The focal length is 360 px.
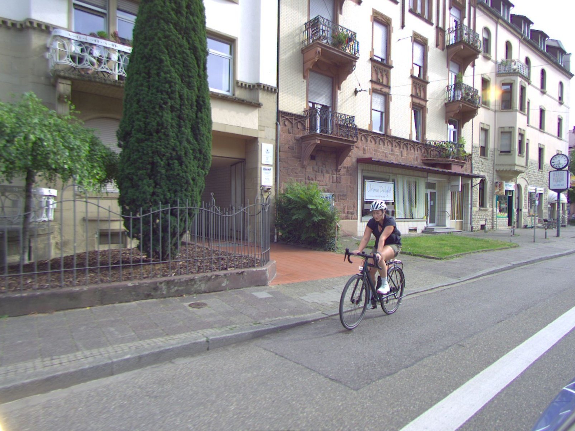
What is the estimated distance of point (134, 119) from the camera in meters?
5.91

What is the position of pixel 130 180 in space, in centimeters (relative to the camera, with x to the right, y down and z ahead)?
(-263, -56, 598)

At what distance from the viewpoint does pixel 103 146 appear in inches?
270

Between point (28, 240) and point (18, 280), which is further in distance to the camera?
point (28, 240)

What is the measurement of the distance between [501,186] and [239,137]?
21.1 meters

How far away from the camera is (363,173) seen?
726 inches

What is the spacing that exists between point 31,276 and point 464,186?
24.4m

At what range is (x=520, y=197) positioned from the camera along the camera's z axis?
96.7 ft

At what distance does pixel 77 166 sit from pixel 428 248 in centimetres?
1033

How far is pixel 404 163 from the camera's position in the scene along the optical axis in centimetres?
1780

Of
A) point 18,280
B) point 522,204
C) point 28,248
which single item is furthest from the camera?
point 522,204

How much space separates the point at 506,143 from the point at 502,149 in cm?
65

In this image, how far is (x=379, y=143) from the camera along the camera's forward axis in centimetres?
1802

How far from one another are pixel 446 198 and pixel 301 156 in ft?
39.1

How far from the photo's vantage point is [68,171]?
541 cm

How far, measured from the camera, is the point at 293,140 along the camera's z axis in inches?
577

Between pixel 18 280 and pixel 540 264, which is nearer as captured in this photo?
pixel 18 280

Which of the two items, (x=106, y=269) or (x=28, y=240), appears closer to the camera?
(x=106, y=269)

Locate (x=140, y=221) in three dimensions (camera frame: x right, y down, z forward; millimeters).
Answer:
(-2497, 92, 6052)

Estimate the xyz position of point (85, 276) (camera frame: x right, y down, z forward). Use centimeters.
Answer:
(-312, 90, 554)

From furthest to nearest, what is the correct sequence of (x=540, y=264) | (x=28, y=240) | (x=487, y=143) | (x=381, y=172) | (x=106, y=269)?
(x=487, y=143)
(x=381, y=172)
(x=540, y=264)
(x=28, y=240)
(x=106, y=269)

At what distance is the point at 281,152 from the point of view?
14.2 metres

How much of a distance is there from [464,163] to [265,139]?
14008 millimetres
